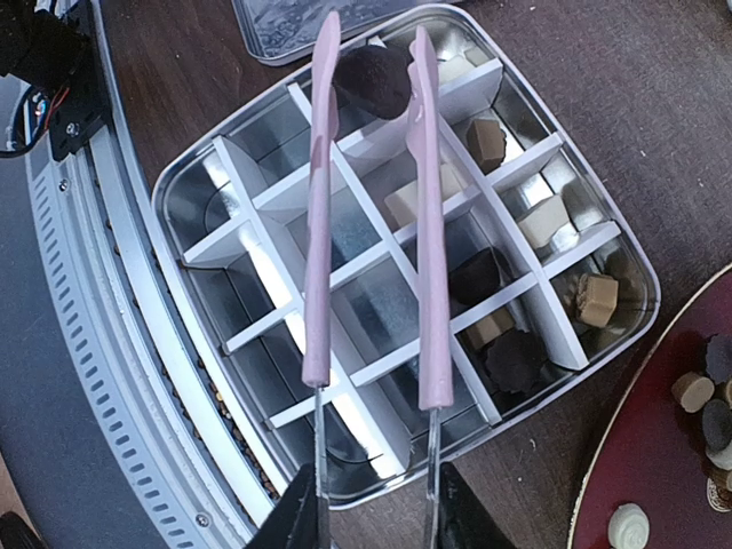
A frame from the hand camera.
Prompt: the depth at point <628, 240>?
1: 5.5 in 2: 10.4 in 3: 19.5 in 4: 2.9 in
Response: 1

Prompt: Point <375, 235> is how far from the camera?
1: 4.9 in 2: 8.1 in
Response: 2

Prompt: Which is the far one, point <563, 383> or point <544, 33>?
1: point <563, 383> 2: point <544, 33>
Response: 2

